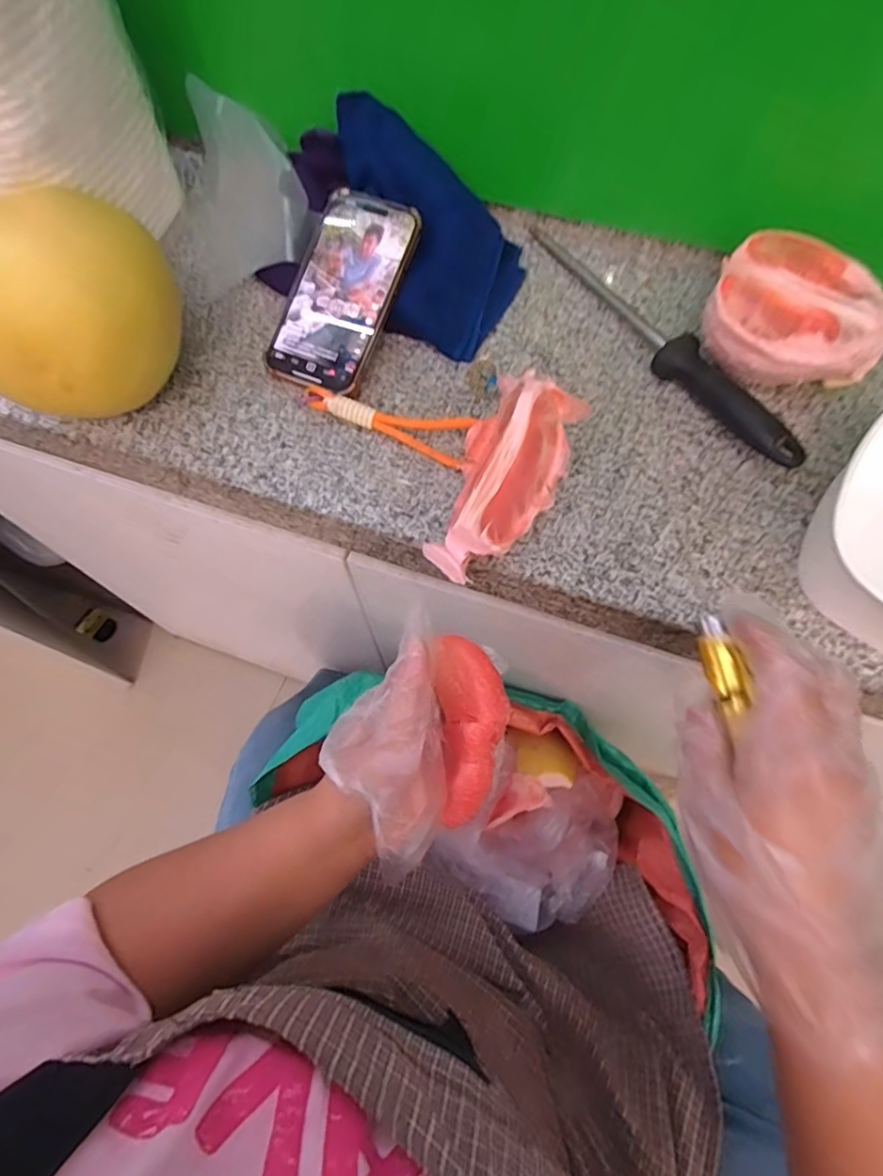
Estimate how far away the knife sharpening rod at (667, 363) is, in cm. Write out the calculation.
Edge pixels: (540, 229), (774, 464)
Real size across the line of sight ≈ 24.8 cm
Size in pixels = √((774 - 540)² + (464 - 229)²) = 332 px
Focal length ≈ 560 px
Depth = focal length × real size / size in pixels = 560 × 24.8 / 332 = 41.8 cm
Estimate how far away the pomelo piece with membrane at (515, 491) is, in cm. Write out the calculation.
Edge pixels: (548, 379), (461, 585)
Real size across the line of sight ≈ 14.0 cm
Size in pixels = √((548 - 461)² + (585 - 379)²) = 224 px
Depth = focal length × real size / size in pixels = 560 × 14.0 / 224 = 35.0 cm
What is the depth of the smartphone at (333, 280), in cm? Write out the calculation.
Edge pixels: (381, 199), (306, 386)
Real size across the line of sight ≈ 14.8 cm
Size in pixels = √((381 - 306)² + (386 - 199)²) = 201 px
Depth = focal length × real size / size in pixels = 560 × 14.8 / 201 = 41.2 cm
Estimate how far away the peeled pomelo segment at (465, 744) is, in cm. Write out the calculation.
Edge pixels: (453, 635), (465, 825)
Real size across the line of sight ≈ 10.9 cm
Size in pixels = √((465 - 453)² + (825 - 635)²) = 190 px
Depth = focal length × real size / size in pixels = 560 × 10.9 / 190 = 32.1 cm
